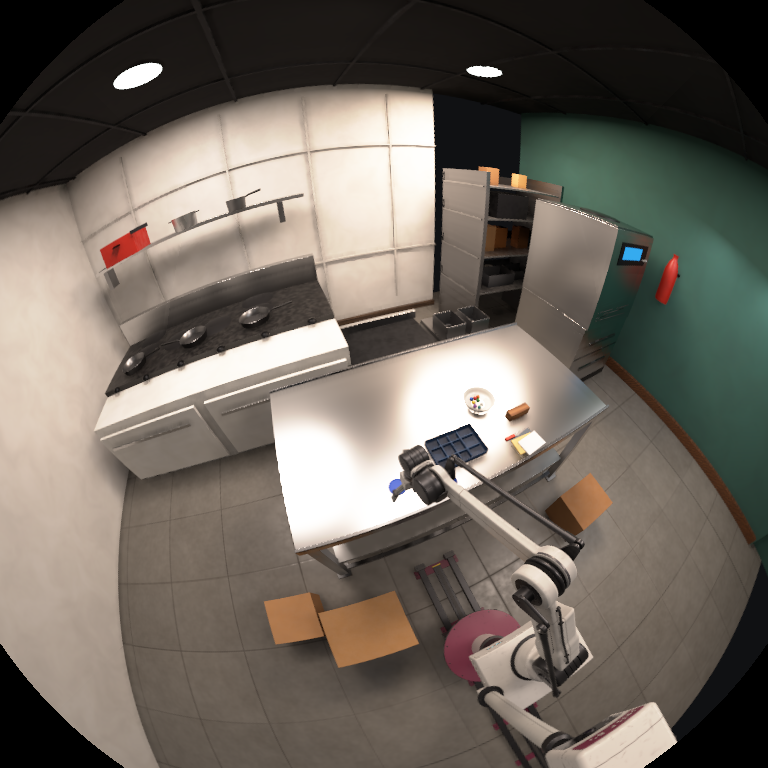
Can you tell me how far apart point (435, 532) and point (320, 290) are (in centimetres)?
243.0

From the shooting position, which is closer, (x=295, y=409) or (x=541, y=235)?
(x=295, y=409)

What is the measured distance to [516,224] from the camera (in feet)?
10.744

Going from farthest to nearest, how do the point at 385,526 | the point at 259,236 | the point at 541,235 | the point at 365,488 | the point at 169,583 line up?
1. the point at 259,236
2. the point at 541,235
3. the point at 169,583
4. the point at 365,488
5. the point at 385,526

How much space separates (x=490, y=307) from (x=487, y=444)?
3346 mm

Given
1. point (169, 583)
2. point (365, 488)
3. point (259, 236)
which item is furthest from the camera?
point (259, 236)

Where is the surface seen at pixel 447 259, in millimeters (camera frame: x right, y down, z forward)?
(812, -1591, 3266)

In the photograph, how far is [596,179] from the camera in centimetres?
204.7

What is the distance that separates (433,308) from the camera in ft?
13.287

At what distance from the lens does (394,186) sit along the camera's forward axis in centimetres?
280.9

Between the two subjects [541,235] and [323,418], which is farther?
[541,235]

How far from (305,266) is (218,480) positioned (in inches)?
92.27

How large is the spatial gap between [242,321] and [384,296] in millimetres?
2106

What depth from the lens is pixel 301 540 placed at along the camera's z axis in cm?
98.8

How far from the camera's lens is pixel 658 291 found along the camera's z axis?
1887 millimetres

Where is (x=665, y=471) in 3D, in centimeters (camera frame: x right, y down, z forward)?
(294.8, 91.6, 174.9)

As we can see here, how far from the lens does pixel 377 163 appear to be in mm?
2549

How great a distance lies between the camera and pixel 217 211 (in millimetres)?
2271

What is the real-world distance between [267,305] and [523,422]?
244.1 centimetres

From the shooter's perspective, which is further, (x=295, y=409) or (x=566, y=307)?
(x=566, y=307)

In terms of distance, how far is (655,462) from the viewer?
6.080 ft

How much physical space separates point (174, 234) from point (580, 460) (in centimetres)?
446.6

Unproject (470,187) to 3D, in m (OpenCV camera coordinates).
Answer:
(0.900, -2.046, 2.311)
